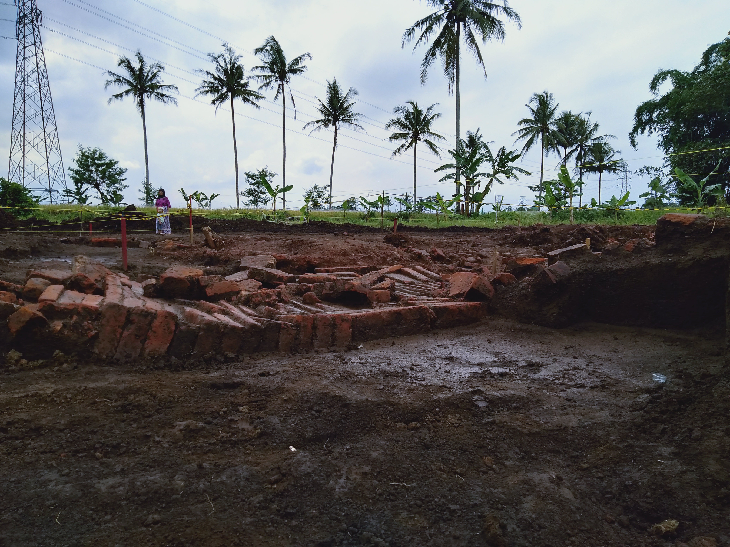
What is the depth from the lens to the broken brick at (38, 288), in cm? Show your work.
Edges: (42, 278), (25, 299)
Actual size parallel to the image plane ≈ 23.1 cm
Size in the image = sqrt((42 - 25)^2 + (299 - 278)^2) = 27 px
Focal length ≈ 440 px
Depth = focal length * actual size / size in the image = 440 * 23.1 / 27 = 376.4 cm
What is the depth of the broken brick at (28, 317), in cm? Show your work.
Edges: (8, 327), (44, 316)
Actual size parallel to the image plane ≈ 28.5 cm
Size in the image = sqrt((44 - 8)^2 + (327 - 316)^2) = 38 px
Depth = focal length * actual size / size in the image = 440 * 28.5 / 38 = 330.0 cm
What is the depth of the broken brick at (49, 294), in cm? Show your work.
Edges: (38, 302), (63, 286)
Actual size parallel to the image plane ≈ 24.6 cm
Size in the image = sqrt((63 - 38)^2 + (302 - 286)^2) = 30 px
Depth = focal length * actual size / size in the image = 440 * 24.6 / 30 = 360.8 cm
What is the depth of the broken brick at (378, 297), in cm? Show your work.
Edges: (366, 296), (390, 295)
Actual size parallel to the image plane ≈ 28.0 cm
Size in the image = sqrt((390 - 366)^2 + (296 - 295)^2) = 24 px
Depth = focal length * actual size / size in the image = 440 * 28.0 / 24 = 513.3 cm
